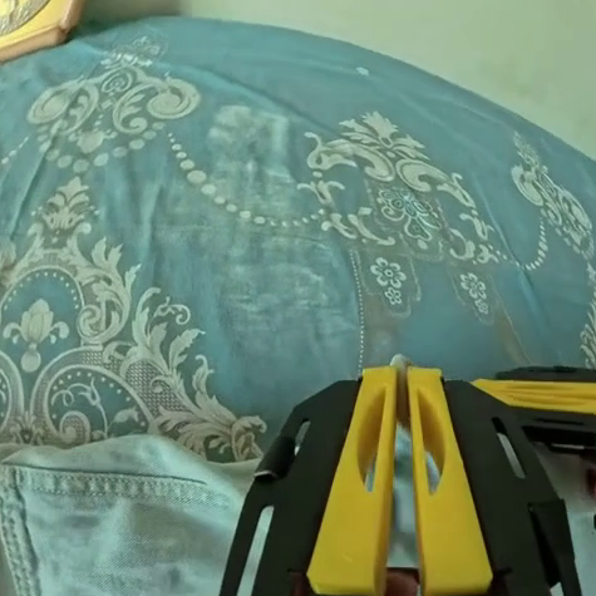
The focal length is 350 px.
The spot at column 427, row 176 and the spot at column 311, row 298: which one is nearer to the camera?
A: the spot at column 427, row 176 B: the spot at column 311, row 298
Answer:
B
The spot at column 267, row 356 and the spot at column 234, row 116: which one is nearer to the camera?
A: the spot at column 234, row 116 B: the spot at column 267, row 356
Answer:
B
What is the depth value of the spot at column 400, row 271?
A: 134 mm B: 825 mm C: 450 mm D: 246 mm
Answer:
C
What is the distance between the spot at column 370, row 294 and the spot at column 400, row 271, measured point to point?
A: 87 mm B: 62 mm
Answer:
B
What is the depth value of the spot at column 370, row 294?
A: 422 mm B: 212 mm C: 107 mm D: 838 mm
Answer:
A
